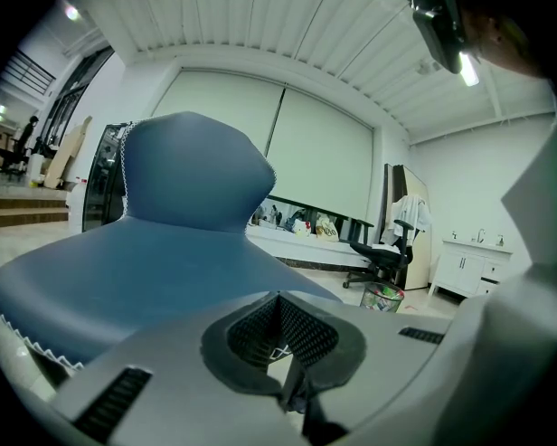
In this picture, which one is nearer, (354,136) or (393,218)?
(393,218)

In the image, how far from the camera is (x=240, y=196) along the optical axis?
1.389 feet

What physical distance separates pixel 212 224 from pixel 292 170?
1563mm

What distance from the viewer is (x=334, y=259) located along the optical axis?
1.75 metres

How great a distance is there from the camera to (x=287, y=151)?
5.610ft

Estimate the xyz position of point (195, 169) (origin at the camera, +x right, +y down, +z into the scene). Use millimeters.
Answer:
(-239, -156, 349)

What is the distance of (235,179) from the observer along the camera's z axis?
0.41 meters

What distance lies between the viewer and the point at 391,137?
1.90 m

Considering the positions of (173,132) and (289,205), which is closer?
(173,132)

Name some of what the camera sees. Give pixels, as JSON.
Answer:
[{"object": "seat", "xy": [123, 266]}]

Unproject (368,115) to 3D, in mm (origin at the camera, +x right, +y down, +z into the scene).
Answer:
(1569, -1898, 1788)

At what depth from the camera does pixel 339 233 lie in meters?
2.07

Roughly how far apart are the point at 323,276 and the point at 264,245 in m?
0.78

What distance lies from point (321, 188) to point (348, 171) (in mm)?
594

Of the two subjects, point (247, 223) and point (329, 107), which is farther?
point (329, 107)

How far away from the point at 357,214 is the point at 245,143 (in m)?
2.10

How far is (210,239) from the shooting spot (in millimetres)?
315

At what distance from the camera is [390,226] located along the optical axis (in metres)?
1.42
